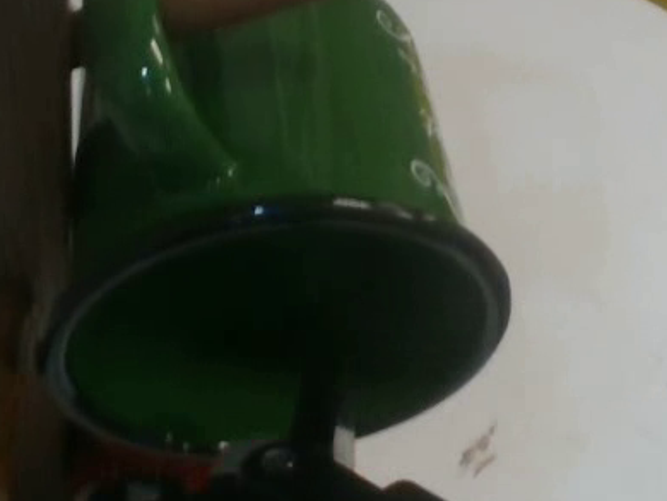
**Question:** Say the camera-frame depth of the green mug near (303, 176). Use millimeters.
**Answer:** Maybe 173 mm.

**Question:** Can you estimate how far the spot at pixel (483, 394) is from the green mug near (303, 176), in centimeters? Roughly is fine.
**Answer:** Just about 30 cm.

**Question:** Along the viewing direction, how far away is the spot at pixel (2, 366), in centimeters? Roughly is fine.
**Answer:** It's about 20 cm away.

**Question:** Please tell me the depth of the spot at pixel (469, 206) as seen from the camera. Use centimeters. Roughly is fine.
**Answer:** Depth: 51 cm.

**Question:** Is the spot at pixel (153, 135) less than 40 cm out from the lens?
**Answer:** yes

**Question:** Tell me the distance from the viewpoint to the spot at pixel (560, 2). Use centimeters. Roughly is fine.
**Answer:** The spot at pixel (560, 2) sits about 59 cm away.

